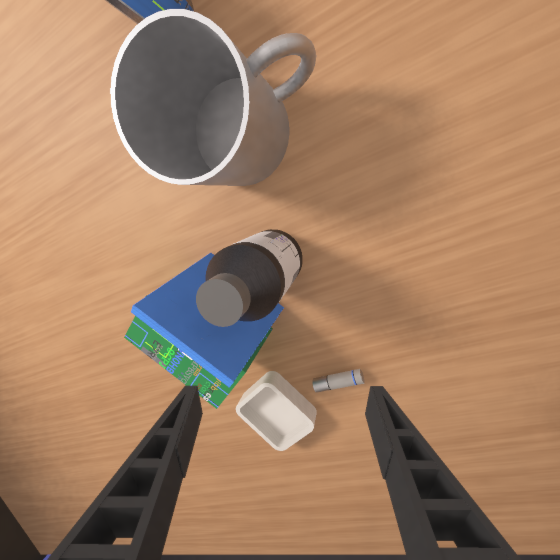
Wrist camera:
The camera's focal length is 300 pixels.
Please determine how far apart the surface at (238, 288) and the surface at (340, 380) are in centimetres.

17.4

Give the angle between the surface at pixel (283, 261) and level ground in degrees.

90

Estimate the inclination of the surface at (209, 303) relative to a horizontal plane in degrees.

0

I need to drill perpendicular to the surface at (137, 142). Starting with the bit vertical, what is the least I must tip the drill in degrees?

90

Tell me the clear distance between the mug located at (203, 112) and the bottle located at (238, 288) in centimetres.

4.3

